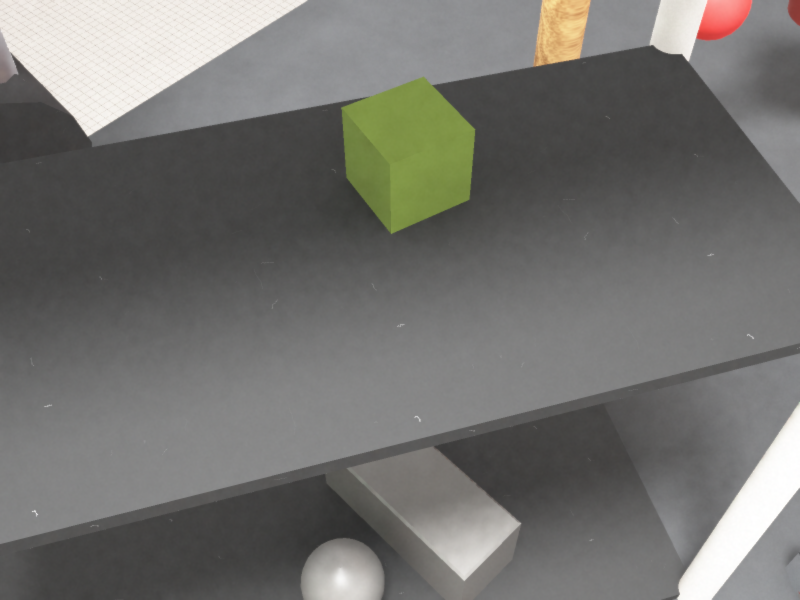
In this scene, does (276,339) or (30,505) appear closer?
(30,505)

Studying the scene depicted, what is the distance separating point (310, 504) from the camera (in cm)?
49.6

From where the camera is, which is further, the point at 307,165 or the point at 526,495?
the point at 526,495

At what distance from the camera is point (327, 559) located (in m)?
0.434

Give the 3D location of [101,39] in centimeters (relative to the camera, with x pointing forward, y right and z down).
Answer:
(219.9, -74.9, -65.3)

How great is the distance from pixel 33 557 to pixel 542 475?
0.939ft

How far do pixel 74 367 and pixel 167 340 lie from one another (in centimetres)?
2.9

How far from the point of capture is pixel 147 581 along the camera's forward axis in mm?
469

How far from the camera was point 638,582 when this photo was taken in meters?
0.468

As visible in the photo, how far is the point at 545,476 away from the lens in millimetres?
507

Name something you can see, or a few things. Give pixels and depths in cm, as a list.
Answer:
- cube (408,153): 28.0 cm
- block (432,519): 43.8 cm

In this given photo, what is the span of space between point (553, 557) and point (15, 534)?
1.033 feet

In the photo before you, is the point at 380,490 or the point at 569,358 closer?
the point at 569,358

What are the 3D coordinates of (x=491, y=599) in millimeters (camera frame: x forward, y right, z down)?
(463, 48, 158)

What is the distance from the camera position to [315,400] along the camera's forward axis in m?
0.261

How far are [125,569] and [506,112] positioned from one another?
1.043ft

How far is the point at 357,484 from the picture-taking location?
18.09 inches

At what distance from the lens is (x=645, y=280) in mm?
289
